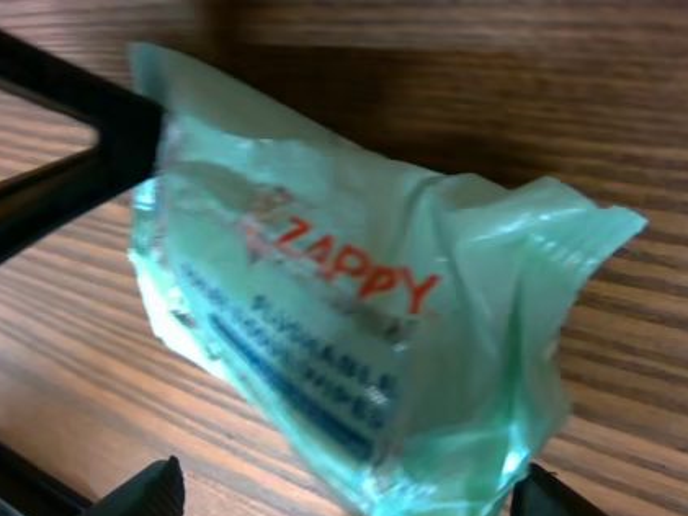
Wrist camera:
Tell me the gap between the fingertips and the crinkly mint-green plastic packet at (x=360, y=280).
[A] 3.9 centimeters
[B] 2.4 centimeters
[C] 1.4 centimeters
[A] 3.9 centimeters
